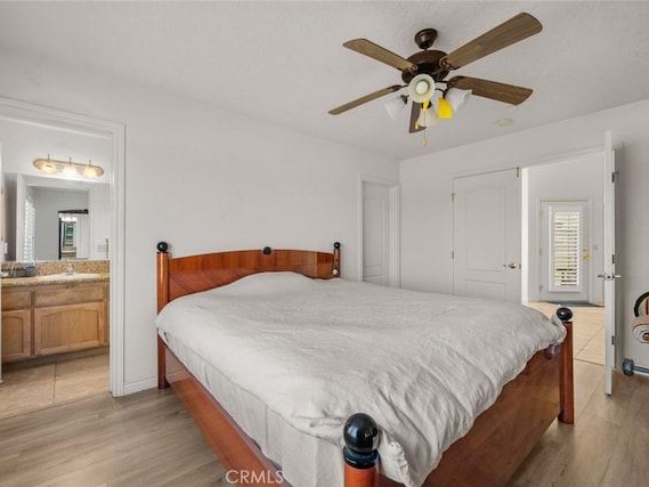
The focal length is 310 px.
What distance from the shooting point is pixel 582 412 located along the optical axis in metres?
2.16

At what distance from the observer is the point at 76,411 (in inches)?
84.5

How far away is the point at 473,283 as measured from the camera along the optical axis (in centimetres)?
395

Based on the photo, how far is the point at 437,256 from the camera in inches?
169

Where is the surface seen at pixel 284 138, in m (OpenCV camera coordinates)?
(-0.43, -1.13, 3.31)

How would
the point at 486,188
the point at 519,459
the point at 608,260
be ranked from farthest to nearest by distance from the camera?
1. the point at 486,188
2. the point at 608,260
3. the point at 519,459

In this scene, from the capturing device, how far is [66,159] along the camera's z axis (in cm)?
349

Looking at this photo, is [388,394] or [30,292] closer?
[388,394]

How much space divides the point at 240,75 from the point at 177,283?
1699mm

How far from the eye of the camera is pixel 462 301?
2.10 meters

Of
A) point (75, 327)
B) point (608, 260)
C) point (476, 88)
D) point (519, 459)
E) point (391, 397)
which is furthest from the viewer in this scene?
point (75, 327)

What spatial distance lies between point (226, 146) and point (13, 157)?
240 centimetres

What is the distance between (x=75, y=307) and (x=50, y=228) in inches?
43.2

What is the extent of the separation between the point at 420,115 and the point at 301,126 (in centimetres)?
161

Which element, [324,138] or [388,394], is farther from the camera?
[324,138]

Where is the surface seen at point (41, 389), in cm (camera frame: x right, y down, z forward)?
(-228, 118, 247)

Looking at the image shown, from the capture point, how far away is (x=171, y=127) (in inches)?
102

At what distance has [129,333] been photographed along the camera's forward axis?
7.81 feet

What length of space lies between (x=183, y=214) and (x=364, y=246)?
2.40 metres

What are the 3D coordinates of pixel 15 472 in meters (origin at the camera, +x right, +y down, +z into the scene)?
(-1.60, 1.18, 1.58)

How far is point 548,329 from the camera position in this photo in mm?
1773

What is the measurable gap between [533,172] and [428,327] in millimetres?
6324
